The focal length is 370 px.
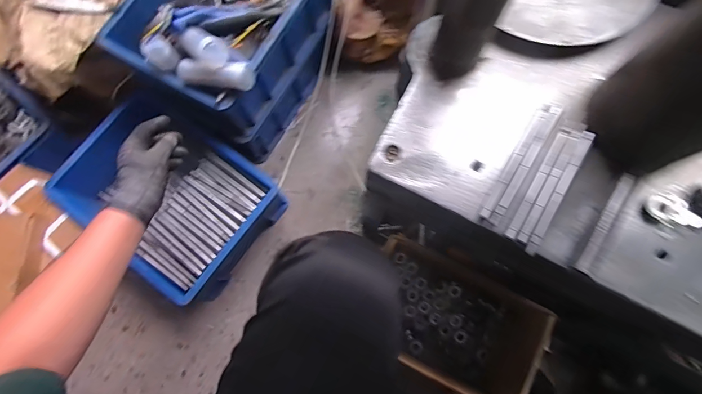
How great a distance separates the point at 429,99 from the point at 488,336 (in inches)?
21.67

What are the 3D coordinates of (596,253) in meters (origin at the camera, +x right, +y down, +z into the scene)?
(0.268, 0.062, 0.406)

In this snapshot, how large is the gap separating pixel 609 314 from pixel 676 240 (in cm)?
33.1

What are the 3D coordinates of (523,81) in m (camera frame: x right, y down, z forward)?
(0.219, -0.147, 0.472)

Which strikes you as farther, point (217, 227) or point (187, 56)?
point (217, 227)

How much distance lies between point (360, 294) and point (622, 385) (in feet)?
2.135

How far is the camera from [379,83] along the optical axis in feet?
3.137

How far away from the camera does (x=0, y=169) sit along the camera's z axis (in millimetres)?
784

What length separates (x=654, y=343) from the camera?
63.3 cm

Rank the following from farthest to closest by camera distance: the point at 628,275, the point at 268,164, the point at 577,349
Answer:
the point at 268,164 → the point at 577,349 → the point at 628,275

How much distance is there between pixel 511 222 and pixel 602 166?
126 mm

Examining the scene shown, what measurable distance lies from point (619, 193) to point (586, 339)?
459mm

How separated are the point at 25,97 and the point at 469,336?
1071 mm

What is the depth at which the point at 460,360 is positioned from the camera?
2.529 feet

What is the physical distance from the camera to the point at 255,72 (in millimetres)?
670

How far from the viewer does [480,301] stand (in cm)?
78.4

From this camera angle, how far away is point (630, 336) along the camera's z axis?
0.666 m

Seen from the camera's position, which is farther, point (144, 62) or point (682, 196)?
point (144, 62)

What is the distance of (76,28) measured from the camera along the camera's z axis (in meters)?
0.696

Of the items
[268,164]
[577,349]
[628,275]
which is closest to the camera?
[628,275]

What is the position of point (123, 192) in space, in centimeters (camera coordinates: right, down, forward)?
(-32.0, -0.6, 52.4)

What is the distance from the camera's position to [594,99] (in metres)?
0.450

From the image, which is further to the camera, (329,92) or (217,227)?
(329,92)
